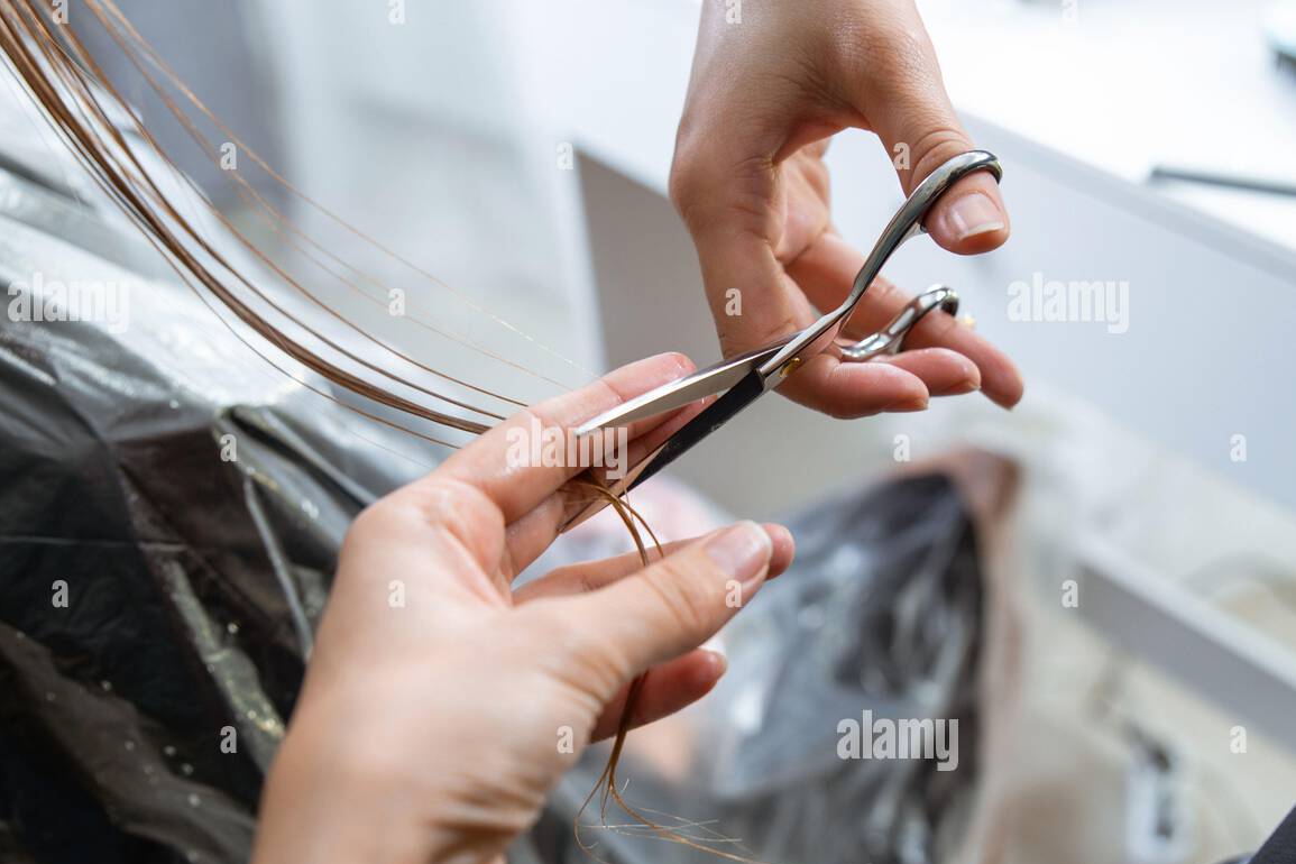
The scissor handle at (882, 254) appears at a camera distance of 0.489 meters.
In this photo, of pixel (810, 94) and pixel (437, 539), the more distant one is pixel (810, 94).
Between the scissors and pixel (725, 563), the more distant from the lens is the scissors.
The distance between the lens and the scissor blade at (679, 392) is 0.453 meters.
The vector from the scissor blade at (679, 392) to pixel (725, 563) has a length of 0.060 meters.
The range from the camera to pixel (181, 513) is 0.534 meters.
